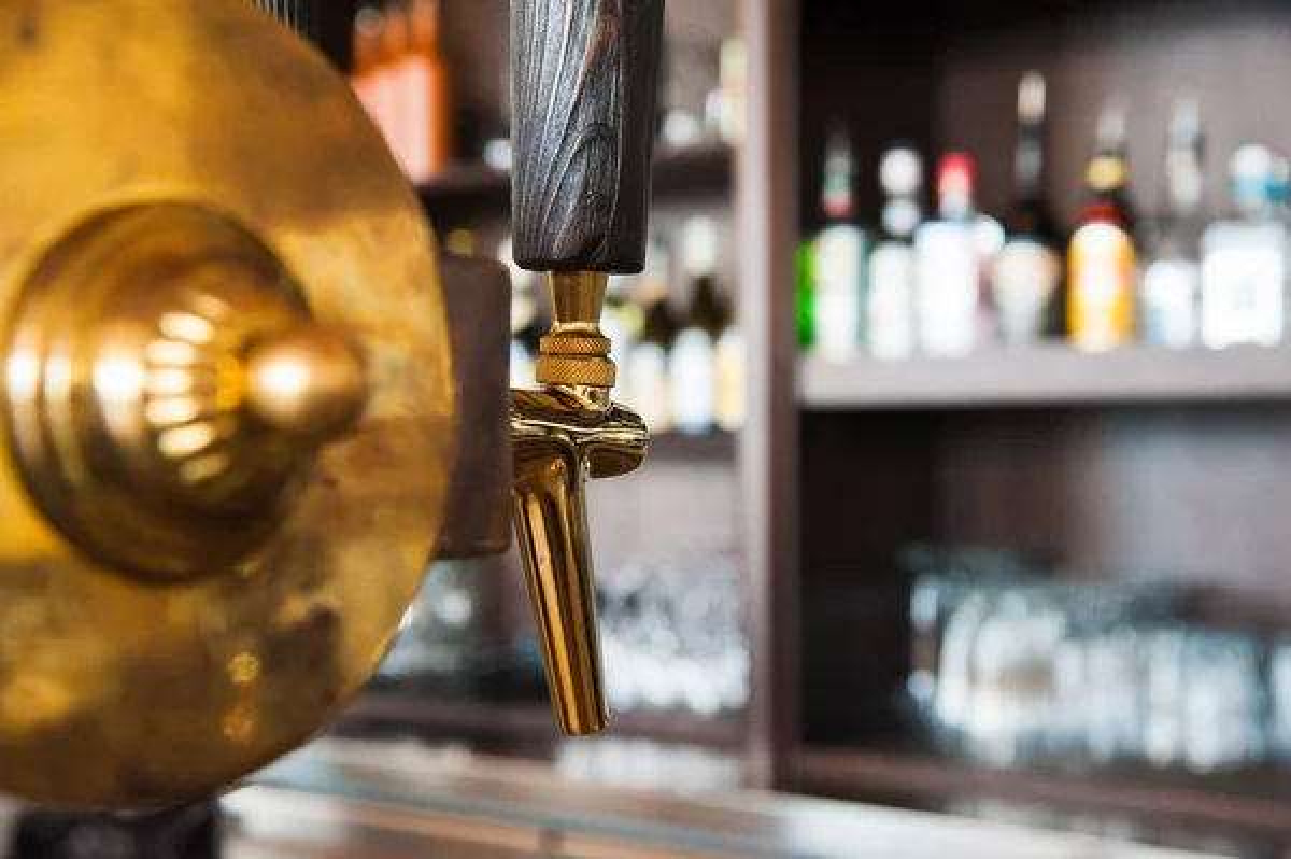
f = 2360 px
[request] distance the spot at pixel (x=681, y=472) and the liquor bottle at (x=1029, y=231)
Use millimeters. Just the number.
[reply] 665
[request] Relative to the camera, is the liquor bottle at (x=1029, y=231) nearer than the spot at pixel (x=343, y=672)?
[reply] no
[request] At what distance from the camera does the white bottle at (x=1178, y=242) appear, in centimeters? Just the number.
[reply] 283.4
